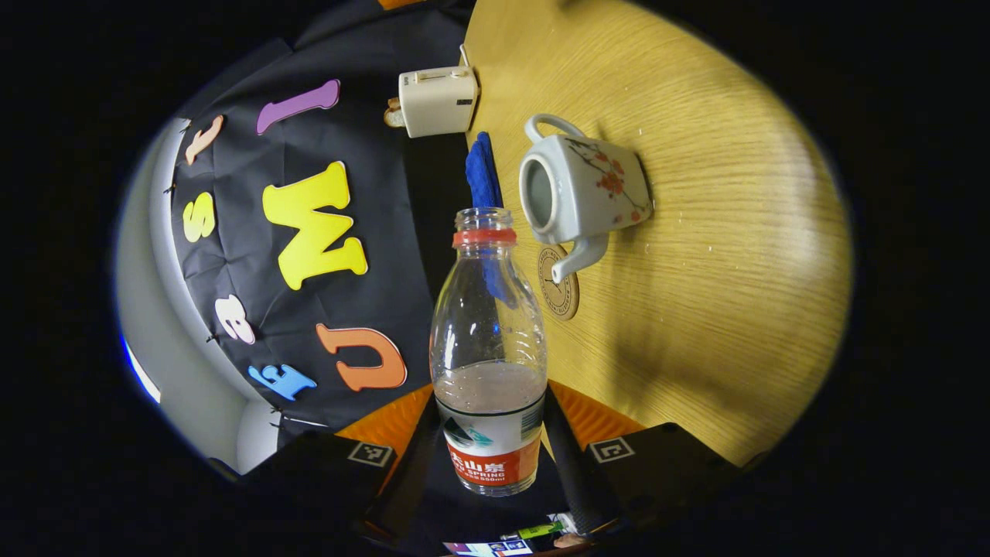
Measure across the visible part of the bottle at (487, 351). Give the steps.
Physical span: about 4.9 cm
Edge pixels: (429, 351), (545, 351)
Span in pixels = 545 - 429 = 116 px
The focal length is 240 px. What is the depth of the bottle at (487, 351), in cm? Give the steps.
Distance from the camera = focal length * physical span / span in pixels = 240 * 4.9 / 116 = 10.1 cm
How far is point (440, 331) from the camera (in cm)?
9.6
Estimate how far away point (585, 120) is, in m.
0.166
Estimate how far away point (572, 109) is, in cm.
17.5
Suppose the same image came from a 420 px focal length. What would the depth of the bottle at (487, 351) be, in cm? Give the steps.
Distance from the camera = focal length * physical span / span in pixels = 420 * 4.9 / 116 = 17.7 cm
